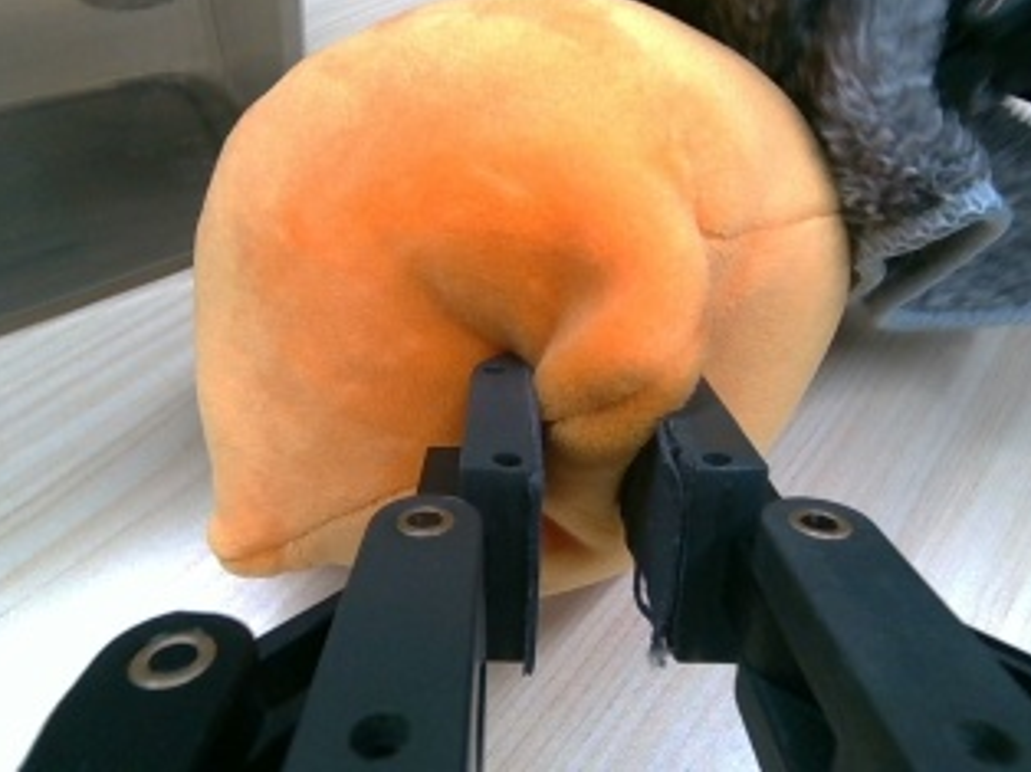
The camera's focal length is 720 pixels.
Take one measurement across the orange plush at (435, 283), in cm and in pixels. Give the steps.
Physical size ≈ 10.9 cm
Opposite edges: (197, 270), (843, 306)
Size in the image = √((843 − 197)² + (306 − 270)²) = 647 px
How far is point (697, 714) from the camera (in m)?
0.153
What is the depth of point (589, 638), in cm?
16.2
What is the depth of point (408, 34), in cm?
9.7
